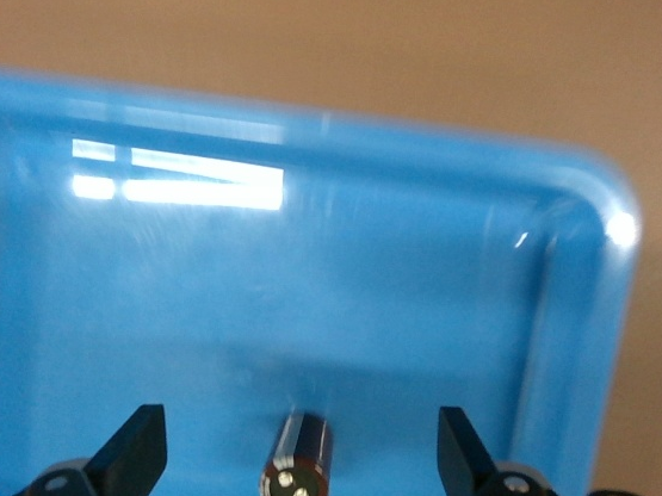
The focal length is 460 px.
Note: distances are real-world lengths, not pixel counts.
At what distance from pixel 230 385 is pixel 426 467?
11.2 cm

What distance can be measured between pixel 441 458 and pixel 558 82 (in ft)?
0.613

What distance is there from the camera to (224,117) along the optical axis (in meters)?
0.209

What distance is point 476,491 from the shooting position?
0.108 metres

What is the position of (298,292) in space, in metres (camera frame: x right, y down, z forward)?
(-0.017, 0.023, 0.238)

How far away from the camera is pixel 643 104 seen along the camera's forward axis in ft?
0.744

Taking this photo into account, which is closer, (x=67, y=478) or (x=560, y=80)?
(x=67, y=478)

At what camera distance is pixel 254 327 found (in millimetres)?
240

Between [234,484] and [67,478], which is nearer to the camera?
[67,478]

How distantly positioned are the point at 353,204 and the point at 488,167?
0.218 ft

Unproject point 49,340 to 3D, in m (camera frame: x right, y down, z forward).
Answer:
(-0.151, 0.050, 0.245)

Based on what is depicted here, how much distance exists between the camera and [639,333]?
23.3 cm

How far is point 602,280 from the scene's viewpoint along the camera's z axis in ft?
0.666

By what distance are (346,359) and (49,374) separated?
0.161m

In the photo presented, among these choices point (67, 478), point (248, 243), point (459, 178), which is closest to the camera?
point (67, 478)

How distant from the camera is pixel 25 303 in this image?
24.5 centimetres

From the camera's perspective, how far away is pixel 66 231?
242 mm

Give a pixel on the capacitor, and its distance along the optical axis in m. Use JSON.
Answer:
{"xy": [297, 469], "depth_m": 0.193}
